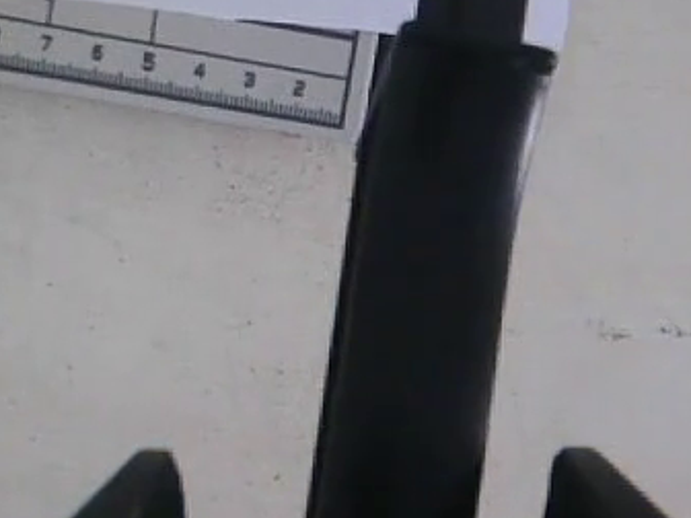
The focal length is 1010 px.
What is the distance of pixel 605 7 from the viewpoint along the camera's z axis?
9.49 inches

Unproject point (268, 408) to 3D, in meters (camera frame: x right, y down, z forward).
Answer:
(-0.019, 0.037, 0.251)

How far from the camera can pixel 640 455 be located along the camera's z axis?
252 mm

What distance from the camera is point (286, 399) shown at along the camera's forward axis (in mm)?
251

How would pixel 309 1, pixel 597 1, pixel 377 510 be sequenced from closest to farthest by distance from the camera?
pixel 377 510 → pixel 309 1 → pixel 597 1

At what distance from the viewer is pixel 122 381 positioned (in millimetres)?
250

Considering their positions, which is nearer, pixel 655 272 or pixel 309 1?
pixel 309 1

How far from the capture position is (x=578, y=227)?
0.808ft

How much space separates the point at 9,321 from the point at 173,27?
8.9 cm

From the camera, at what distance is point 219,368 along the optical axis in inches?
9.83

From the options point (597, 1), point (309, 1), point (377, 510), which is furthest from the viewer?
point (597, 1)

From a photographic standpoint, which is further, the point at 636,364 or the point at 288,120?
the point at 636,364

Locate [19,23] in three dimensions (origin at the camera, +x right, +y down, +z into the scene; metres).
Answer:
(-0.065, -0.047, 0.204)

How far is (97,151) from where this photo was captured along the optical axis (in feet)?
0.801

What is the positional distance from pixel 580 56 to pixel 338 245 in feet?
0.243

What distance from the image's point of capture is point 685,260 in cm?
24.7

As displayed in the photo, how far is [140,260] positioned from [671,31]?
0.139 meters

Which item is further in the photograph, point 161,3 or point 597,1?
point 597,1

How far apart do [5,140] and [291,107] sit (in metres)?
0.080

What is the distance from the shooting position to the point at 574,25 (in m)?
0.241

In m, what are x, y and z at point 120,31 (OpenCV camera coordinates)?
(-0.045, -0.045, 0.204)

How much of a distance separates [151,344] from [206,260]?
0.98 inches
